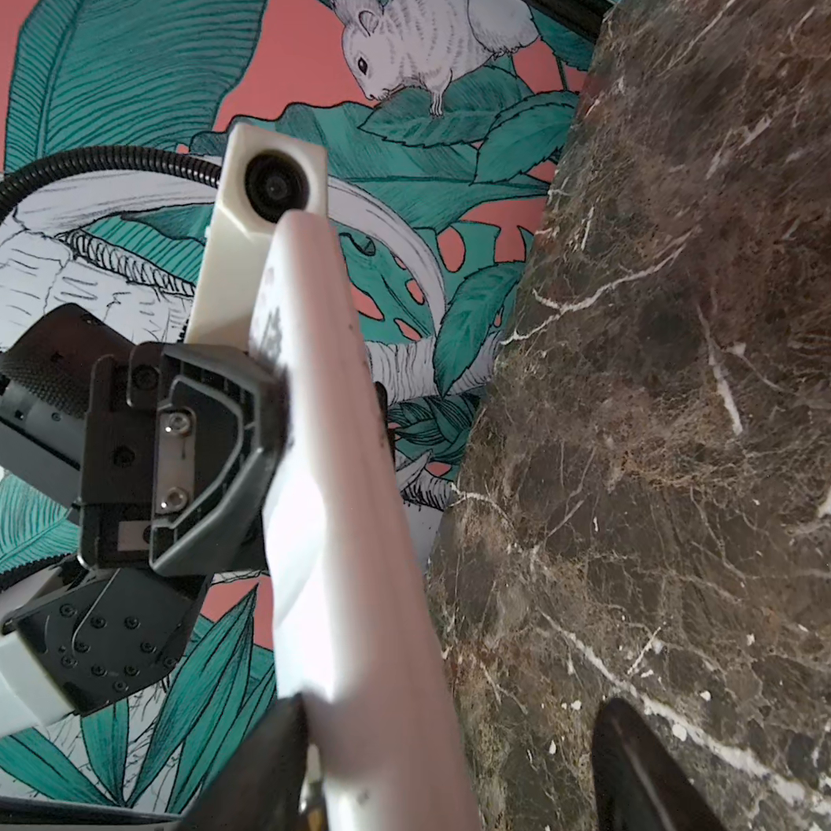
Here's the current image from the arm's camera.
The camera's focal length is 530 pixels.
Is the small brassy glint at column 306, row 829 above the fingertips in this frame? No
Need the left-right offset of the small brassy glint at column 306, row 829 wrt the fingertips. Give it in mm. Left by 22 mm
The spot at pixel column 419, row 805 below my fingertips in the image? Yes
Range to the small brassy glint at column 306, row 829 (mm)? 86 mm
